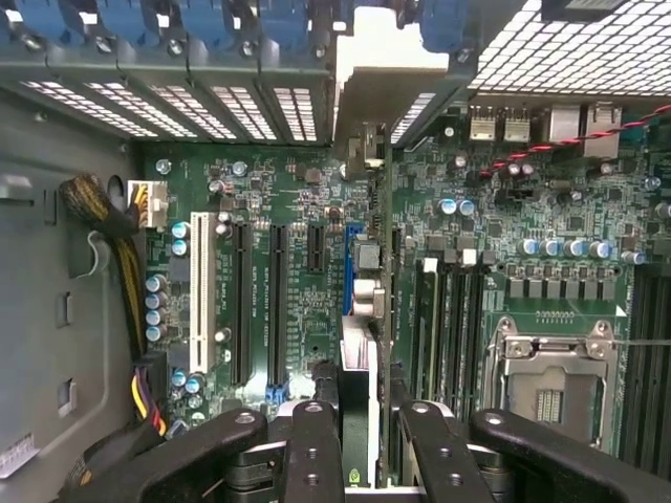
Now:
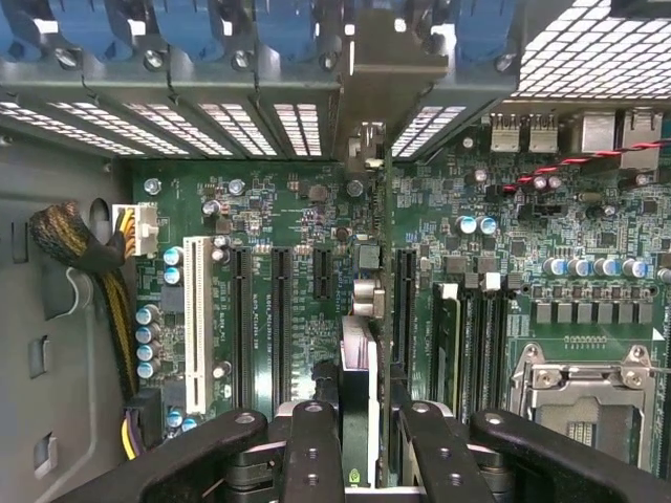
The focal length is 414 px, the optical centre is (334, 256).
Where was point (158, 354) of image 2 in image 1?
[165, 320]
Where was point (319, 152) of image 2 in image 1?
[314, 137]
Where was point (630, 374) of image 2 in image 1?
[594, 346]
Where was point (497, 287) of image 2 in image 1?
[473, 263]
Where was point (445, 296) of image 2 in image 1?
[426, 269]
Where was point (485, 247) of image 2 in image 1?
[465, 228]
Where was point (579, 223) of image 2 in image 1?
[550, 208]
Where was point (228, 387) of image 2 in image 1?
[228, 352]
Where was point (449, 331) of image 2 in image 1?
[428, 301]
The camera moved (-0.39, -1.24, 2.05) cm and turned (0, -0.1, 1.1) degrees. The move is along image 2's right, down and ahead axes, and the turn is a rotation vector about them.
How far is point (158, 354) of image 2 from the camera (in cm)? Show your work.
Match in image 1: (165, 320)
Lens distortion: small
With the camera's turn undone = (165, 320) rotated by (0, 0.1, -1.1) degrees = (167, 323)
Disparity in y = 323 − 354 = -31 px
Pixels from centre = 323 − 256 = 67 px
Depth = (focal length × move down − pixels from centre × move ahead) / disparity = (414 × (-1.24) − 67 × 2.05) / (-31) = (-513.36 − 137.35) / (-31) = -650.71 / (-31) = 21.0 cm
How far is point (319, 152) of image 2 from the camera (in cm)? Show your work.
Match in image 1: (314, 137)
Lens distortion: small
With the camera's turn undone = (314, 137) rotated by (0, 0.1, -1.1) degrees = (312, 137)
Disparity in y = 137 − 152 = -15 px
Pixels from centre = 137 − 256 = -119 px
Depth = (focal length × move down − pixels from centre × move ahead) / disparity = (414 × (-1.24) − (-119) × 2.05) / (-15) = (-513.36 − (-243.95)) / (-15) = -269.41 / (-15) = 18.0 cm
